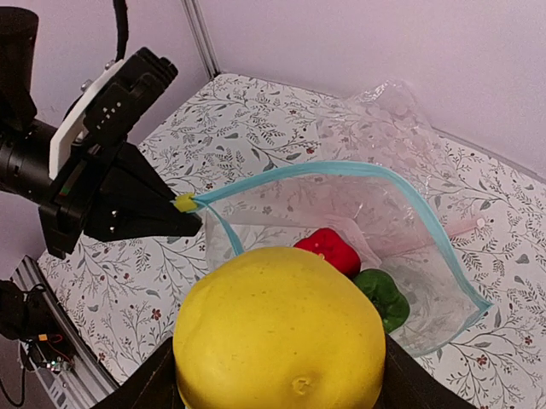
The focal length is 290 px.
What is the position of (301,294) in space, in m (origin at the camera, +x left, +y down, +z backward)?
(-0.007, 0.025, -0.076)

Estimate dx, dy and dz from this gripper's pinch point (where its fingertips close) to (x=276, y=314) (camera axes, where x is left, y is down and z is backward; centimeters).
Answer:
(0.1, -2.4, 2.3)

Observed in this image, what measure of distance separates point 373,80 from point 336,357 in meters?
0.608

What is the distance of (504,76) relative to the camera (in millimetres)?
366

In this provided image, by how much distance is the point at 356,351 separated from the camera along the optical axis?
0.068 metres

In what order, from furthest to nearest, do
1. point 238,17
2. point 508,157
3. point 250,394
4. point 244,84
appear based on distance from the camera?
point 244,84
point 238,17
point 508,157
point 250,394

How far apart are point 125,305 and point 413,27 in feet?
2.279

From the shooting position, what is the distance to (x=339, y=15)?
18.92 inches

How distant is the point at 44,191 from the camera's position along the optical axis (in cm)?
15.1

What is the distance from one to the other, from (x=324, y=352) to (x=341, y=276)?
0.028 m

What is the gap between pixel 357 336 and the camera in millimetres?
70

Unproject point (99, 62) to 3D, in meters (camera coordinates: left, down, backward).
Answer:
(0.390, -0.313, -0.517)

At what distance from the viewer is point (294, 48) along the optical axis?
0.607 m

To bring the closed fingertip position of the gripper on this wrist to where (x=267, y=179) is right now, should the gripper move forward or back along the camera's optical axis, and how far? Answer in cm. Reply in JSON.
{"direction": "forward", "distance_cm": 10.1}

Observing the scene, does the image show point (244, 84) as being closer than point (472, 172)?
No

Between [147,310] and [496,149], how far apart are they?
2.396 feet

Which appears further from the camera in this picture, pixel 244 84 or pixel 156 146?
pixel 244 84

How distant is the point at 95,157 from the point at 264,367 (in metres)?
0.163

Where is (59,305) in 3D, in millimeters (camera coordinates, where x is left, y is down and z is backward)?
(422, 202, -438)

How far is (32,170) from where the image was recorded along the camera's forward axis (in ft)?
0.474

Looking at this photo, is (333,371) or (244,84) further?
(244,84)

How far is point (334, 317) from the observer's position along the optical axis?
72 millimetres

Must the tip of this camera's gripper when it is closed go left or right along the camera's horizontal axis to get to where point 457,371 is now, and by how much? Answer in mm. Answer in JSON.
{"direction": "right", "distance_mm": 245}

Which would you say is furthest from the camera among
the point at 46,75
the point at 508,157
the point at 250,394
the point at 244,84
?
the point at 244,84

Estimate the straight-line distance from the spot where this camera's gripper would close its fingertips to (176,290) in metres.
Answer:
0.378

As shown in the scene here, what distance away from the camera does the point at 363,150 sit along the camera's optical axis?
1.728ft

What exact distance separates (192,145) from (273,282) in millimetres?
582
